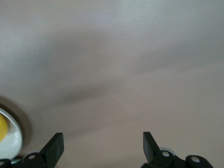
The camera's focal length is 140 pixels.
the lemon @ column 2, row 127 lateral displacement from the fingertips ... 0.239 metres left
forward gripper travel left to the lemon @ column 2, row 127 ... 0.137 metres
